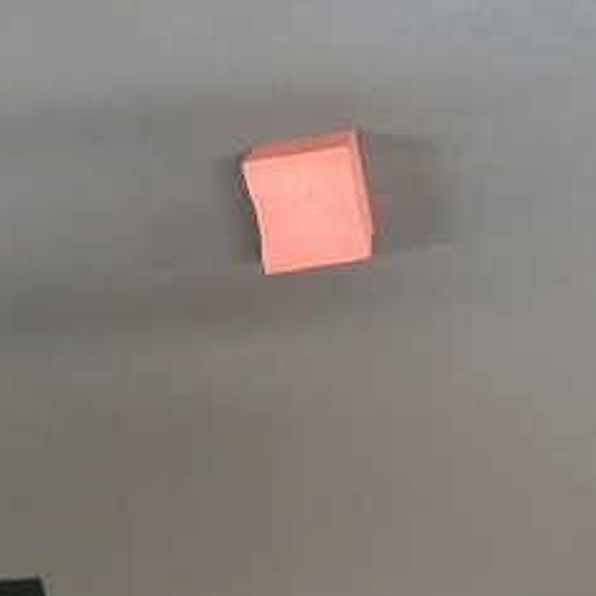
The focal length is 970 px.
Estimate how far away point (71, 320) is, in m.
0.60
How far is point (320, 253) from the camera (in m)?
0.52
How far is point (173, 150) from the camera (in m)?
0.57
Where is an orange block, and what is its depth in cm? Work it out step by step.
Position in the image: (305, 183)
Endpoints: (297, 141), (319, 264)
Span in pixels = sqrt((319 - 297)^2 + (264 - 141)^2) = 125 px
Actual span: about 6.7 cm
Depth = focal length * actual span / span in pixels = 970 * 6.7 / 125 = 52.0 cm
